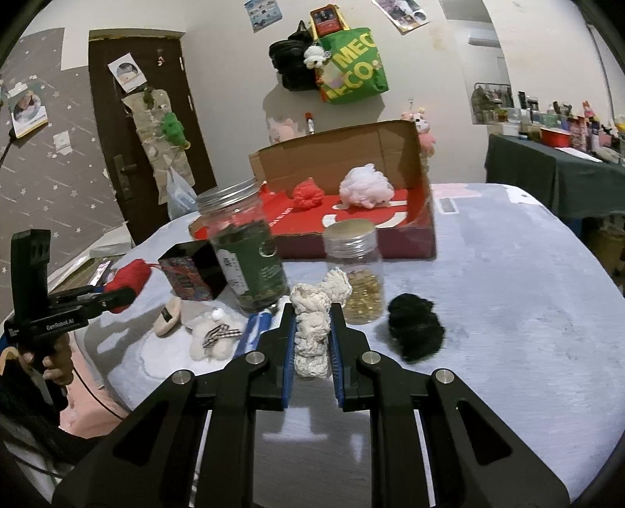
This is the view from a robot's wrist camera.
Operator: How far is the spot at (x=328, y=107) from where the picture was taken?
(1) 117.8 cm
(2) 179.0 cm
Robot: 1
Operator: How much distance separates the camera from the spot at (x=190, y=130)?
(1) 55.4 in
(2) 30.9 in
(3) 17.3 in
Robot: 1
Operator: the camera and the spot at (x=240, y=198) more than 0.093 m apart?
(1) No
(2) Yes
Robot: 2
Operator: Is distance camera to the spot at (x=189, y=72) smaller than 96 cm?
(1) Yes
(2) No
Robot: 2
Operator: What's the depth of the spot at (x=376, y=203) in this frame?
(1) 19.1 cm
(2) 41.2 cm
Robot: 2
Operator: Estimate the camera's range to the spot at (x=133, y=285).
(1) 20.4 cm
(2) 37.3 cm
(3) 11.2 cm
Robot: 1
